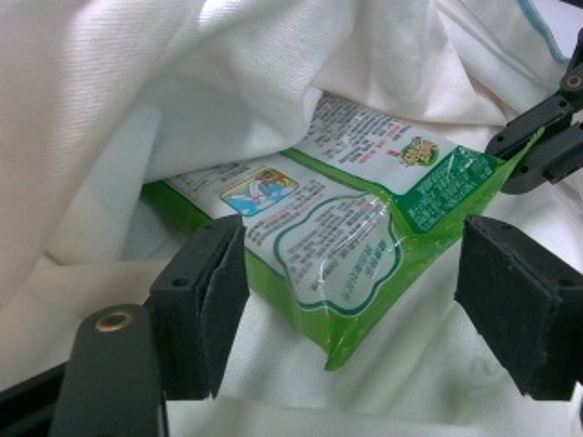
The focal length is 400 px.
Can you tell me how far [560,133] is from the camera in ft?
0.529

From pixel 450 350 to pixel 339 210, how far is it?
0.247 feet

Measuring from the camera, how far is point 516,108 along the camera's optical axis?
208 mm

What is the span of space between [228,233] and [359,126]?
0.105m

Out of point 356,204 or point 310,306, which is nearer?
point 310,306

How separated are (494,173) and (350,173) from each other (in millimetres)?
57

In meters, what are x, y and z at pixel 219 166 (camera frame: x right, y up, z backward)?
(-0.030, 0.022, -0.169)

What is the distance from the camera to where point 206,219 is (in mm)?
152

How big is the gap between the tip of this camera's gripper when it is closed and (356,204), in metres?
0.033

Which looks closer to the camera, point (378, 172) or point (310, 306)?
point (310, 306)

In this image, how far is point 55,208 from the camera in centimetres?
10.0

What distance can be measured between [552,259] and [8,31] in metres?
0.121

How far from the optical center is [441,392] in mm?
150

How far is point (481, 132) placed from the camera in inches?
8.62

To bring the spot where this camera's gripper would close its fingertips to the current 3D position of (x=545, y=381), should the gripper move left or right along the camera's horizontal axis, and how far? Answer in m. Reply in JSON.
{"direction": "right", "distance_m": 0.030}

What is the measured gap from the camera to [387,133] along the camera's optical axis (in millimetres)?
169

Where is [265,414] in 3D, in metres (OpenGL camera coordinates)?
(-0.009, -0.068, -0.137)

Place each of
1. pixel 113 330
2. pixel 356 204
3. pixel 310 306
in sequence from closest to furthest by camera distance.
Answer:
pixel 113 330, pixel 310 306, pixel 356 204

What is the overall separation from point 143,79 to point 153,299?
0.062 meters

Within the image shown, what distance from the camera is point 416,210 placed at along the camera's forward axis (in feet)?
0.471

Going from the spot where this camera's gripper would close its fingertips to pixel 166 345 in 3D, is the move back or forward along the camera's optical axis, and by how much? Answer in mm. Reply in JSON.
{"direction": "back", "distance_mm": 40}

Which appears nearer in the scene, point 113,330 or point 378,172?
point 113,330

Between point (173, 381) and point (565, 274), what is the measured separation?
7.4 cm

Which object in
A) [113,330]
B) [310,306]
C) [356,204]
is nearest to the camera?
[113,330]

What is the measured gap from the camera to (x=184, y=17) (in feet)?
0.347

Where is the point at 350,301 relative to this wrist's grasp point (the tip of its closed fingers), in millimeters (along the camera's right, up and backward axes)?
(3, -18, -10)

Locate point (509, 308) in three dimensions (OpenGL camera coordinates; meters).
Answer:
(0.044, -0.018, -0.077)
